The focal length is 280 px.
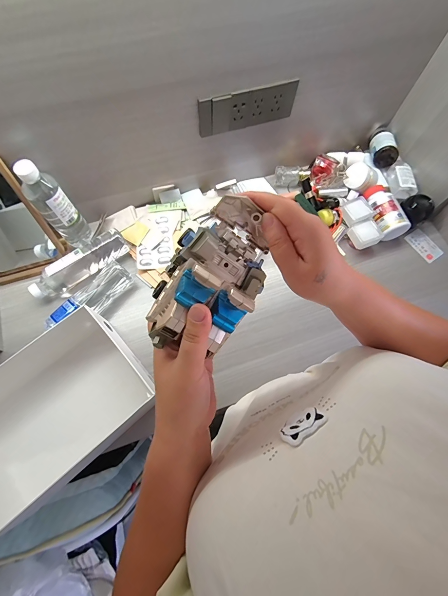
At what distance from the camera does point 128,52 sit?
404 mm

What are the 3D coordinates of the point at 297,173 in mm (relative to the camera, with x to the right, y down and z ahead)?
(185, -315, 703)

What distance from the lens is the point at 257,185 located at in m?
0.72

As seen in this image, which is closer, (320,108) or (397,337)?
(397,337)

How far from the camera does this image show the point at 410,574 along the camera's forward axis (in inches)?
5.69

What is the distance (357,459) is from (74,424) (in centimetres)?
52.8

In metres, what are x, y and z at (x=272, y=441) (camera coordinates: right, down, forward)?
(0.044, 0.132, 0.256)

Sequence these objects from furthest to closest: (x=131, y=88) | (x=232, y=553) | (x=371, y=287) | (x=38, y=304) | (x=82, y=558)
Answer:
(x=82, y=558) > (x=38, y=304) > (x=131, y=88) > (x=371, y=287) > (x=232, y=553)

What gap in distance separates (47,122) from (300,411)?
566 mm

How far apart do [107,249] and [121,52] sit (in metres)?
0.34

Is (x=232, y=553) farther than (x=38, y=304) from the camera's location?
No

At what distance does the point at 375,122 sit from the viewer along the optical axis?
708 mm

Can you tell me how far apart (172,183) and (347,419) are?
59.8cm

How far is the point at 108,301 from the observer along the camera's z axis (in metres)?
0.60

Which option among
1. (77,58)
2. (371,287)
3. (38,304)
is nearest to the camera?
(371,287)

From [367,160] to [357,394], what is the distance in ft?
2.19

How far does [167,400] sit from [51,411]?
17.12 inches

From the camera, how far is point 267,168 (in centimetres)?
73.6

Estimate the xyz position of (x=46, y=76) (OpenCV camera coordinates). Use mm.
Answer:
(-256, -319, 400)

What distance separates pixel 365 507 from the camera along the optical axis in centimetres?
17.9

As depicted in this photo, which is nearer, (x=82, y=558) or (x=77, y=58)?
(x=77, y=58)

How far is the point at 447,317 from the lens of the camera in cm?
63.7

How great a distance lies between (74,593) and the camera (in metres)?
0.62
